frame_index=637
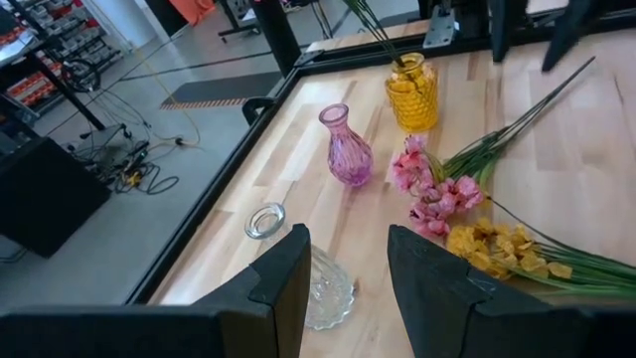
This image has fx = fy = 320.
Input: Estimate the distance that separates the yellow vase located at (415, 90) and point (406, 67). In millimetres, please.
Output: 34 mm
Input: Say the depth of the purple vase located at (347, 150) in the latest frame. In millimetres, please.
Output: 409 mm
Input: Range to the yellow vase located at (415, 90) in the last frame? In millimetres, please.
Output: 439 mm
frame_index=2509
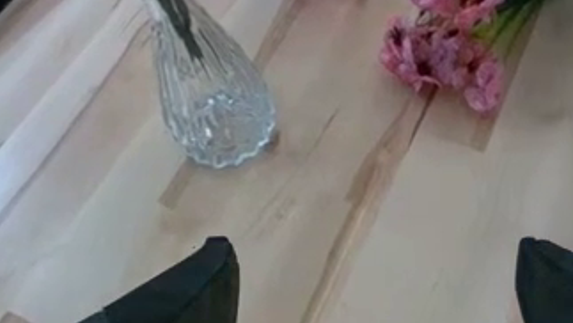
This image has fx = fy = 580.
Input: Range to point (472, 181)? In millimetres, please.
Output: 339 mm
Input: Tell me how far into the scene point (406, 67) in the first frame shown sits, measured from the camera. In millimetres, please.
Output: 435 mm
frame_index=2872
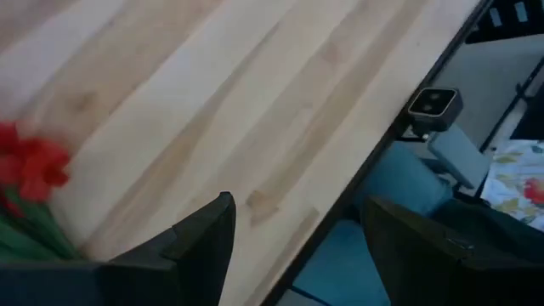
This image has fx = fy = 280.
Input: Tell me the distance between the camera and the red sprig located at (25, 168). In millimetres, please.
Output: 174 mm
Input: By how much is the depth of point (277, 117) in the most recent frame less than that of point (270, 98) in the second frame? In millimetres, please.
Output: 113 mm
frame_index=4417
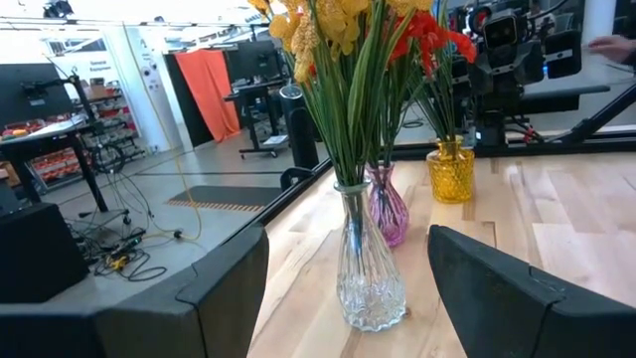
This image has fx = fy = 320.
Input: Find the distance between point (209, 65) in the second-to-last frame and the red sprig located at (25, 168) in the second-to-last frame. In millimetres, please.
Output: 144 mm
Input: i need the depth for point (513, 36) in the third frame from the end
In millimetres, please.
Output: 390 mm
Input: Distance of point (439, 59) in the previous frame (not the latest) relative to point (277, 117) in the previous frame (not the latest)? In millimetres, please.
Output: 248 mm
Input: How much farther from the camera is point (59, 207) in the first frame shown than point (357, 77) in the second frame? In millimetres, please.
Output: 1742 mm
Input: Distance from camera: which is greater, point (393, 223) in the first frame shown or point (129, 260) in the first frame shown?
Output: point (129, 260) in the first frame shown
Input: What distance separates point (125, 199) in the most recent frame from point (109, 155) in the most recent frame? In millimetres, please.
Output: 774 mm
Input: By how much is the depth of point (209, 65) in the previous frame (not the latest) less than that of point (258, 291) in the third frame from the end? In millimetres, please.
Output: 100 mm
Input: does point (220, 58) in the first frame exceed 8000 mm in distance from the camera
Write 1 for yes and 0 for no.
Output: 0
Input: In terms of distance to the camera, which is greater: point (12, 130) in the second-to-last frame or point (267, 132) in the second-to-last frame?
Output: point (267, 132) in the second-to-last frame
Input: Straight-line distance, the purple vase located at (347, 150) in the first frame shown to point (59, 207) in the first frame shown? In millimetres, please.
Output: 2497 mm
